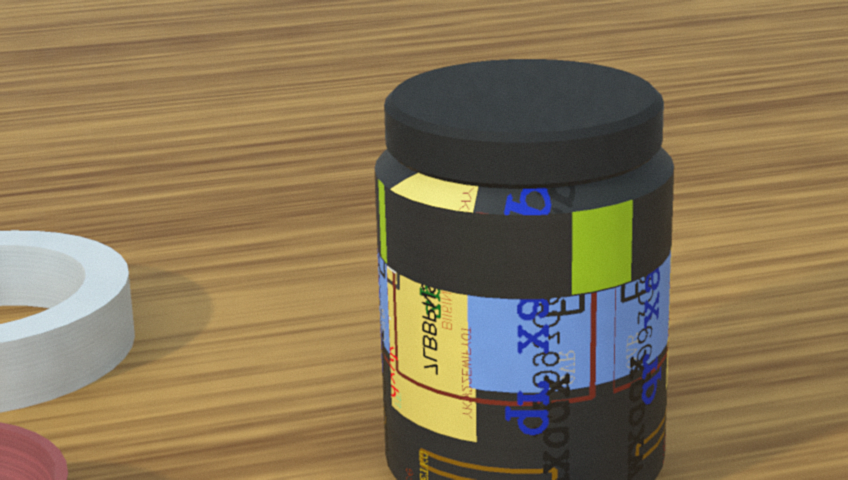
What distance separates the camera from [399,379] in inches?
17.61

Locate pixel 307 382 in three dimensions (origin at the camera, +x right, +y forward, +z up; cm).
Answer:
(-3.8, 53.6, -4.7)

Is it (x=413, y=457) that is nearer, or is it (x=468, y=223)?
(x=468, y=223)

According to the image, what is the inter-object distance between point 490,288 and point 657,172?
2.17 inches

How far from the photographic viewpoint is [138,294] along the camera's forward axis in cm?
61.0

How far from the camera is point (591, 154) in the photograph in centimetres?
40.9

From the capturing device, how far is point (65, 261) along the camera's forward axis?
58.6 cm

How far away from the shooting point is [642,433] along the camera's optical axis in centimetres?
44.6

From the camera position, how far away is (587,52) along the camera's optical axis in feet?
3.028

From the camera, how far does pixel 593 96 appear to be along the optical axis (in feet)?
1.423

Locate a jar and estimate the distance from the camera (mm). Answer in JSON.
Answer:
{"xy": [524, 273], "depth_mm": 414}

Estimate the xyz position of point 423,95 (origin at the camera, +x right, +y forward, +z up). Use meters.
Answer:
(0.000, 0.439, 0.039)

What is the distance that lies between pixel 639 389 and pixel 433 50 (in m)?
0.521

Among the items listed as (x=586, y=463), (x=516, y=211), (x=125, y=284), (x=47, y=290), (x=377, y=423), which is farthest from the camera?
(x=47, y=290)

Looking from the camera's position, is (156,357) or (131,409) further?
(156,357)

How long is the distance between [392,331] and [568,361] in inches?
2.03

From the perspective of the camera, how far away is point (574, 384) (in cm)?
42.7

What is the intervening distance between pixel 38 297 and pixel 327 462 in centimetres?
16.7
